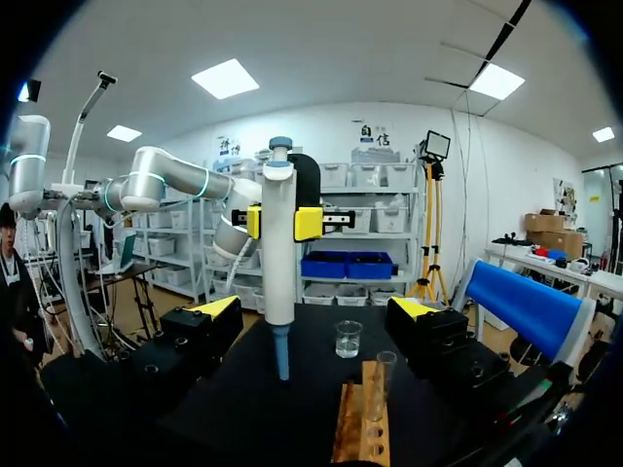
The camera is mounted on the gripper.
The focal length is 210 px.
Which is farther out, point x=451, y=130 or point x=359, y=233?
point x=451, y=130
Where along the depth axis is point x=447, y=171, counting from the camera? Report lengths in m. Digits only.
2.13
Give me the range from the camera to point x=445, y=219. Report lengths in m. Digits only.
2.17
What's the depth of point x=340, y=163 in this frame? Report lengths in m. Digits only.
1.82
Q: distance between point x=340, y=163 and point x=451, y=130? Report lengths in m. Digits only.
1.75
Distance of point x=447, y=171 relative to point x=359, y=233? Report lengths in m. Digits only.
1.51
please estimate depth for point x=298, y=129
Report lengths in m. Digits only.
2.45
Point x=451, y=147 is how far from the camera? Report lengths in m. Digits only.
2.10
